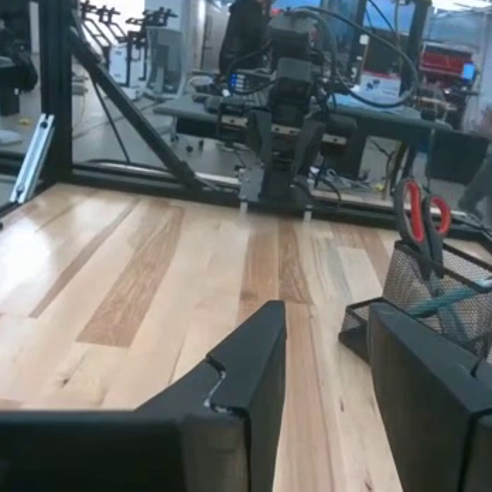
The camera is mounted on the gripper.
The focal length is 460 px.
the red-handled scissors at pixel (x=422, y=235) offset from the gripper tips along pointing direction: 12.2 inches
sideways move to the red-handled scissors at pixel (x=422, y=235): 4.7 inches right
